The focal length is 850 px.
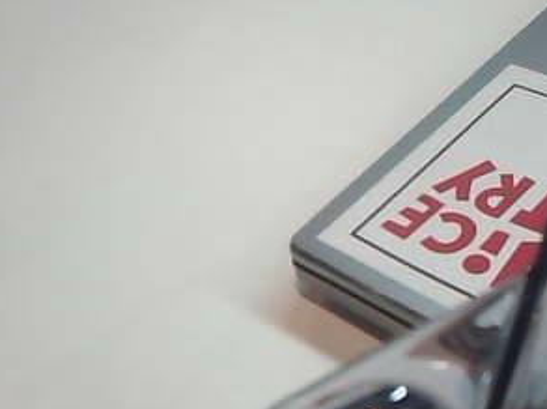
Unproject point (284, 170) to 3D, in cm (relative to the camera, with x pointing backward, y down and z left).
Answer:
(-27.2, -1.1, -0.4)

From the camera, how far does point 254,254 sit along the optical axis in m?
0.245

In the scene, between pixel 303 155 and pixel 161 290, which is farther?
pixel 303 155

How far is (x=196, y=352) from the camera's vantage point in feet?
0.728

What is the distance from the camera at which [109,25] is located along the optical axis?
0.364 m

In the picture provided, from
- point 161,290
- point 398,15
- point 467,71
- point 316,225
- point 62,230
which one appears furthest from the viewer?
point 398,15

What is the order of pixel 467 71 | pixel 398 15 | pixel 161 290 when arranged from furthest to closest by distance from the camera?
pixel 398 15 → pixel 467 71 → pixel 161 290

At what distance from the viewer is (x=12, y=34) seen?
0.373m

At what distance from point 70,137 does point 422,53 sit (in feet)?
0.425

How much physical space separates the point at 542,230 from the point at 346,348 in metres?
0.057

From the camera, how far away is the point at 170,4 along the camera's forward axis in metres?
0.370

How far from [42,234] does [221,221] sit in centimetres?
5.6

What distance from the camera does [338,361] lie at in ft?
0.688

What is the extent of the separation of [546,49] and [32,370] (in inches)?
6.96

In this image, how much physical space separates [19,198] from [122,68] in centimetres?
7.6

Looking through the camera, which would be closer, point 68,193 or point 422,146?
point 422,146

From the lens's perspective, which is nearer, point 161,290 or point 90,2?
point 161,290

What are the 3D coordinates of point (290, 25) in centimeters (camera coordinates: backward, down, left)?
(-34.0, -7.1, -0.7)

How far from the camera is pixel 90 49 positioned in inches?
13.85

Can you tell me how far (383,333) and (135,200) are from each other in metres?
0.103

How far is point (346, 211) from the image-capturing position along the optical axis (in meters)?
0.222

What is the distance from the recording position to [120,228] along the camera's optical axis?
26.5cm

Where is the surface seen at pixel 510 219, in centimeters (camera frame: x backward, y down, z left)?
(-20.8, 0.4, -5.9)
